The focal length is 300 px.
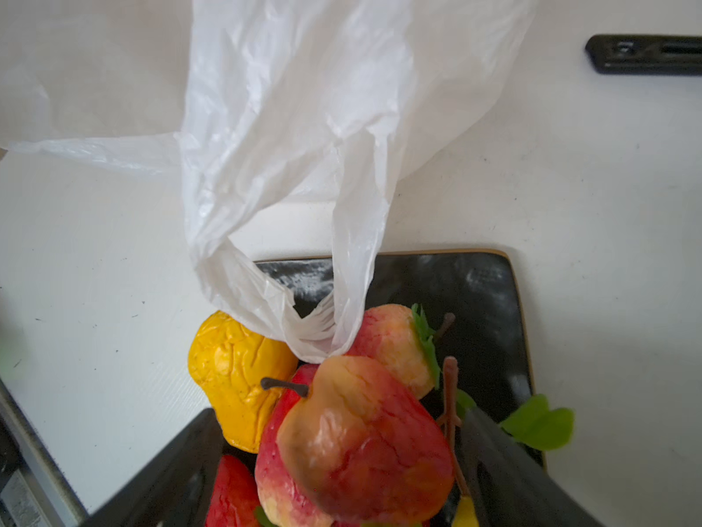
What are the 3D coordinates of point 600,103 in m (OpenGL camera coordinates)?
(0.184, 0.111, -0.223)

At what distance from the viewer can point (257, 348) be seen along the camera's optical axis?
0.524 ft

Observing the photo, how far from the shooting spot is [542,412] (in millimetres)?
146

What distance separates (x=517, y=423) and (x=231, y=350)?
14.6 centimetres

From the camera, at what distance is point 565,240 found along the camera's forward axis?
201 millimetres

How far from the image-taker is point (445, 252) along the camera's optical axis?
19.7 centimetres

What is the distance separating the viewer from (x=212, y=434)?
0.294 ft

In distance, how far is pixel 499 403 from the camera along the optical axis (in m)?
0.171

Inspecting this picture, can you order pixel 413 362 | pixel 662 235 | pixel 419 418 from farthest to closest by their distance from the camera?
pixel 662 235 → pixel 413 362 → pixel 419 418

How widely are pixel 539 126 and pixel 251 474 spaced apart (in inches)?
11.82

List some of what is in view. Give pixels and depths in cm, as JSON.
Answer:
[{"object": "yellow pear", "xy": [238, 369], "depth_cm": 15.7}, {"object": "black tray", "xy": [479, 282], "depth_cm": 18.9}, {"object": "red-yellow fruit", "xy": [356, 438], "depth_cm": 10.7}]

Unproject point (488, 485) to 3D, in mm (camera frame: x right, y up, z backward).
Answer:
(37, -56, -82)

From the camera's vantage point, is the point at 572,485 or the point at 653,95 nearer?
the point at 572,485

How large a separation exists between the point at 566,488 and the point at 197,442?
19.5 cm

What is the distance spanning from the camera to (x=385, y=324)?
0.525 ft

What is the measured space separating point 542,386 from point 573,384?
0.016 meters

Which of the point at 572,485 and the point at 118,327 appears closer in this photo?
the point at 572,485

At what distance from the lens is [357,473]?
0.105 metres
